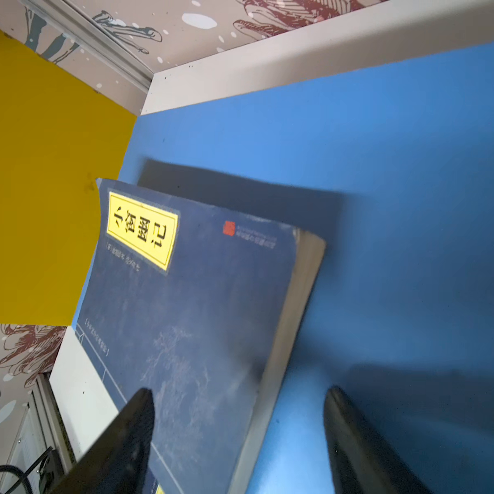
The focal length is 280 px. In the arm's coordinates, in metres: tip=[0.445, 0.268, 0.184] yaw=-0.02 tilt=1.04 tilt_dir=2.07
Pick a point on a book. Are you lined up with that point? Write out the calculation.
Book: at (201, 280)
Where the gripper would land, going straight down: (265, 396)
Gap right in the picture ~ -0.031 m
Gap up in the picture ~ 0.046 m
Picture right, in the arm's axes = (cos(yaw), sin(yaw)) = (cos(-0.02), sin(-0.02)) = (1.000, -0.020)
Picture up, in the arm's axes = (-sin(yaw), cos(yaw)) = (0.020, 1.000)
Move = gap right * picture right + gap up * picture up = -0.031 * (1.000, -0.020) + 0.046 * (0.020, 1.000) = (-0.030, 0.047) m
New position = tip + move = (0.445, 0.268) + (-0.030, 0.047) = (0.415, 0.315) m
Distance to move = sqrt((-0.030)**2 + 0.047**2) = 0.056 m
Lined up (within 0.02 m)? 0.056 >= 0.02, so no
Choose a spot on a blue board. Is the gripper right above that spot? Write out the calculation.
Blue board: at (470, 323)
Where the gripper would land, going straight down: (265, 396)
Gap right in the picture ~ 0.068 m
Gap up in the picture ~ 0.020 m
Picture right, in the arm's axes = (cos(yaw), sin(yaw)) = (cos(-0.02), sin(-0.02)) = (1.000, -0.020)
Picture up, in the arm's axes = (-sin(yaw), cos(yaw)) = (0.020, 1.000)
Move = gap right * picture right + gap up * picture up = 0.068 * (1.000, -0.020) + 0.020 * (0.020, 1.000) = (0.068, 0.019) m
New position = tip + move = (0.445, 0.268) + (0.068, 0.019) = (0.513, 0.287) m
Distance to move = sqrt(0.068**2 + 0.019**2) = 0.071 m
Lined up (within 0.02 m)? 0.071 >= 0.02, so no
